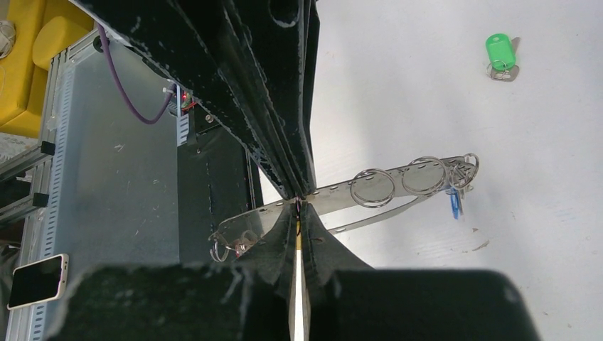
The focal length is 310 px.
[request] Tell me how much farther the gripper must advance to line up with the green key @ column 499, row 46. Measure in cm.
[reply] ~23.6 cm
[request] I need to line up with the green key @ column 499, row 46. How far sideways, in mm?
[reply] right by 217 mm
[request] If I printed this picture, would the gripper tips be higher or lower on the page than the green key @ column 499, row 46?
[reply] lower
